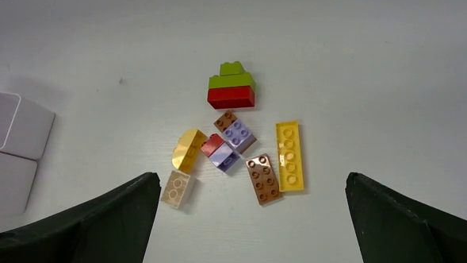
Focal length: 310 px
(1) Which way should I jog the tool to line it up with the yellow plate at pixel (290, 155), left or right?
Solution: right
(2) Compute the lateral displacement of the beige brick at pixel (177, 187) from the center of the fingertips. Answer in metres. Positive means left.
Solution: +0.103
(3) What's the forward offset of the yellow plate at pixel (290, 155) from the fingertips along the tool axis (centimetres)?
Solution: 17.4
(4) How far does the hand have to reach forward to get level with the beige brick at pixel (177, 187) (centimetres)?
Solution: 14.7
